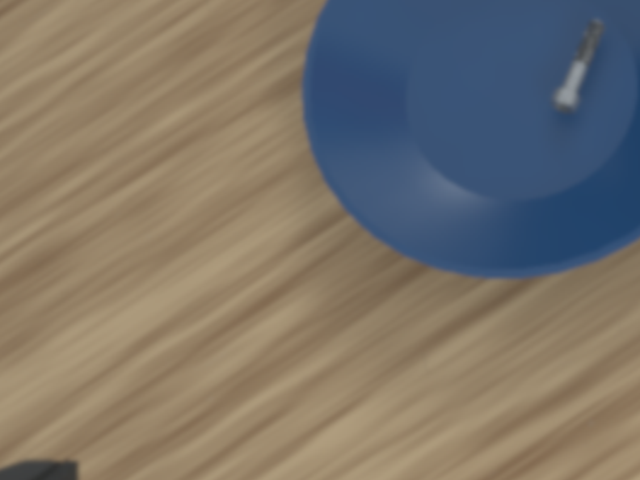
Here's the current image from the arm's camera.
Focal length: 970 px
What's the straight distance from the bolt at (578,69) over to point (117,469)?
8.1 inches or so.
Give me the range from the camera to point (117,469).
The depth is 13.3 inches.
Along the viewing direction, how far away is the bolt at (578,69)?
Looks like 12.3 inches.
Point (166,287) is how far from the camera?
About 13.8 inches from the camera.
